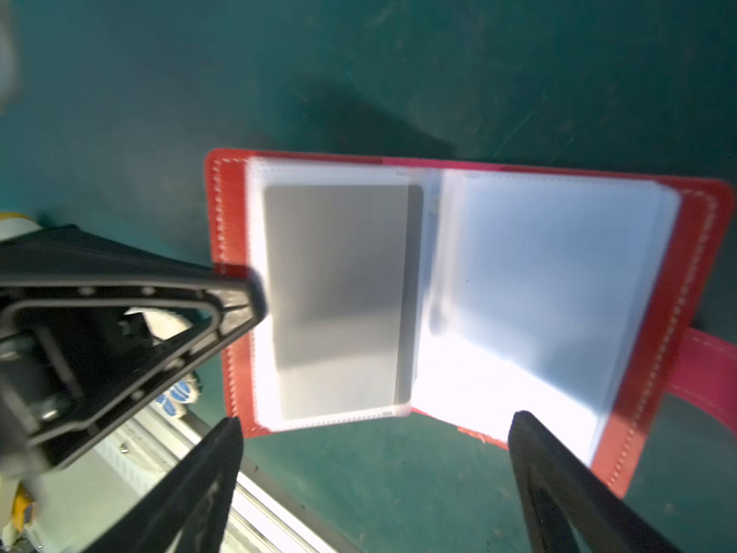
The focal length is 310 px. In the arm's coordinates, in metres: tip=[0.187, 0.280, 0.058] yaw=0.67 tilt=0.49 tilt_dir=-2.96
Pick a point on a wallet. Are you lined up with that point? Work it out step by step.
Wallet: pixel (474, 292)
Where the gripper would land: (411, 380)
Error right in the picture ≈ 0.020 m
Error up in the picture ≈ 0.035 m
Picture right, in the arm's axes = (cos(yaw), sin(yaw)) = (cos(0.67), sin(0.67)) = (0.784, 0.621)
Picture up, in the arm's axes = (-sin(yaw), cos(yaw)) = (-0.621, 0.784)
Move = error right · picture right + error up · picture up = 0.020 · (0.784, 0.621) + 0.035 · (-0.621, 0.784) = (-0.006, 0.040) m
Target = tip + move = (0.187, 0.280) + (-0.006, 0.040) = (0.181, 0.320) m
Length of the move = √((-0.006)² + 0.040²) = 0.040 m
Lined up (within 0.02 m)? 0.040 ≥ 0.02, so no
